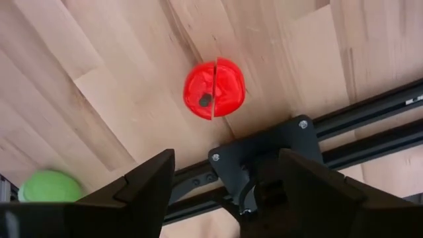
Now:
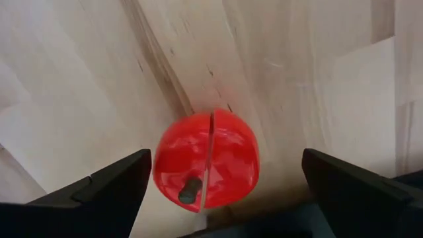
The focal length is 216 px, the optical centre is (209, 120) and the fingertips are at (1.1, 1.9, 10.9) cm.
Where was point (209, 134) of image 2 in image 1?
[214, 69]
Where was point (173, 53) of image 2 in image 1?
[190, 26]
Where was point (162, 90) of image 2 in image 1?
[184, 51]
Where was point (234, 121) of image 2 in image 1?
[229, 63]
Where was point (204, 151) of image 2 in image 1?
[211, 79]
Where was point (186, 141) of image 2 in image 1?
[200, 75]
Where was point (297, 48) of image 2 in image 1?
[267, 17]
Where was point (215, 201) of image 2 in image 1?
[220, 109]
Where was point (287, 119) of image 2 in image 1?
[266, 67]
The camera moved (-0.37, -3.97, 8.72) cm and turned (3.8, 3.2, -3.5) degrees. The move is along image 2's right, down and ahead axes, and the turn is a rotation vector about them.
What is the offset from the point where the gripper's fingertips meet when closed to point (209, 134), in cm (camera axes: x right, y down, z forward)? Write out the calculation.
In image 1: (214, 69)
Lens distortion: small
Without the rotation = (214, 69) rotated by (-3.8, -3.2, 3.5) degrees = (205, 84)
Shift in y = 84 - 134 = -50 px
Pixels from centre = 84 - 120 = -36 px
Depth = (focal length · move down - pixels from centre · move ahead) / shift = (216 · (-3.97) - (-36) · 8.72) / (-50) = (-857.52 - (-313.92)) / (-50) = -543.6 / (-50) = 10.9 cm
Right of the camera = (x - centre x) · depth / focal length = (209 - 209) · 10.9 / 216 = 0.0 cm
Down from the camera = (y - centre y) · depth / focal length = (134 - 120) · 10.9 / 216 = 0.7 cm
Offset = (right, down, depth) - fingertips = (0.0, 0.7, 10.9) - (1.1, 1.9, 10.9) = (-1.1, -1.2, 0.0) cm
Between the fingers? maybe
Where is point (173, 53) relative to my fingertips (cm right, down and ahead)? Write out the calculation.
In image 1: (190, 26)
Lens distortion: small, but there's too little parallax to triangulate reliably
Depth ≈ 13.7 cm
Right of the camera = (x - centre x) · depth / focal length = (173 - 209) · 13.7 / 216 = -2.3 cm
Down from the camera = (y - centre y) · depth / focal length = (53 - 120) · 13.7 / 216 = -4.2 cm
Offset = (right, down, depth) - fingertips = (-2.3, -4.2, 13.7) - (1.1, 1.9, 10.9) = (-3.4, -6.1, 2.8) cm
Between the fingers? no
